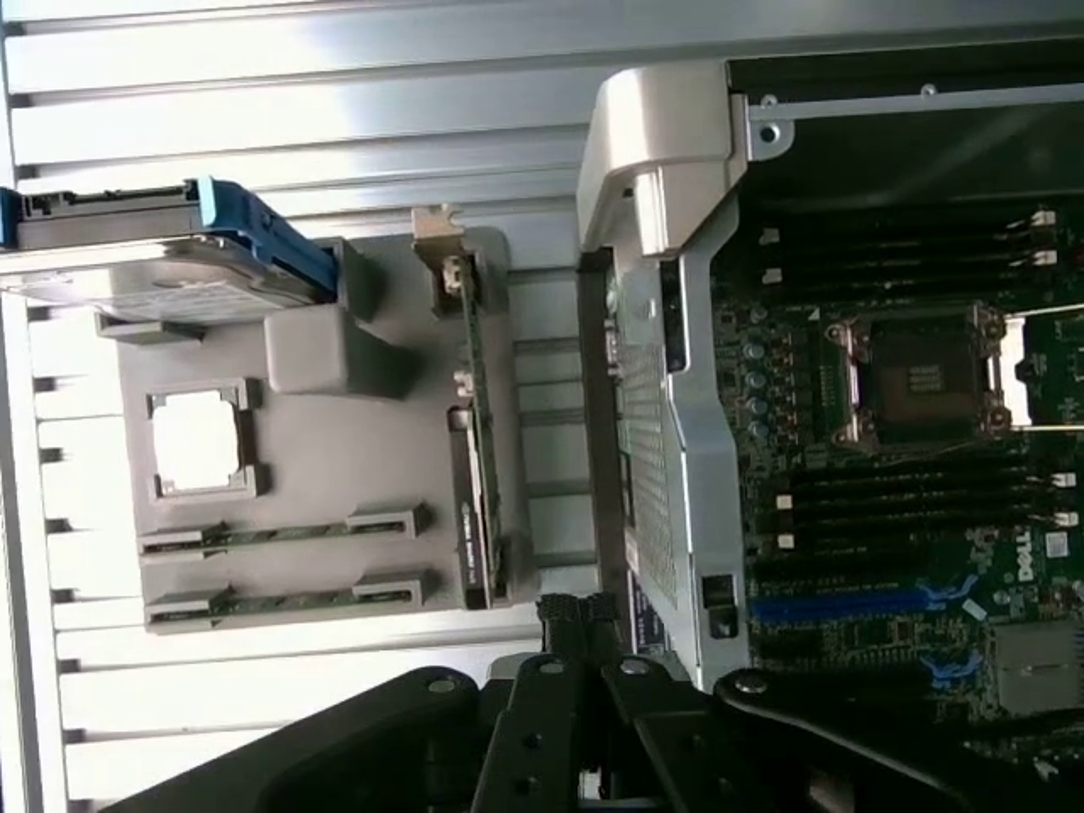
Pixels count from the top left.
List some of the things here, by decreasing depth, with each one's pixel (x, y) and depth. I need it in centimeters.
CPU processor: [923, 376]; 35.4 cm
green computer motherboard: [901, 392]; 35.4 cm
CPU processor: [204, 449]; 35.0 cm
hard drive: [207, 251]; 23.2 cm
silver computer case: [674, 156]; 20.4 cm

